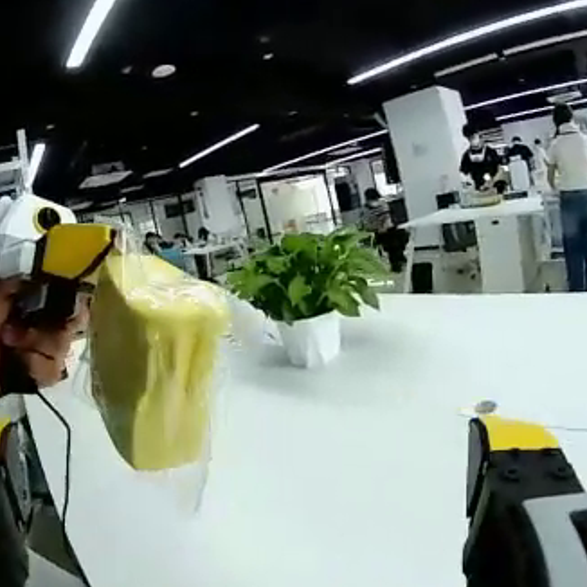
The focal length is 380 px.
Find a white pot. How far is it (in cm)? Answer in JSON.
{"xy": [310, 339], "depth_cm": 84.7}
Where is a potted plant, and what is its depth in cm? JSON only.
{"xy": [307, 279], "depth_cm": 81.1}
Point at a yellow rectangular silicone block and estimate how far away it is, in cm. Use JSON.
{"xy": [159, 321], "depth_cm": 14.0}
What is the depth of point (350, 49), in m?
3.517
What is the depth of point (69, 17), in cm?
210.5
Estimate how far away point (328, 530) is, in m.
0.365
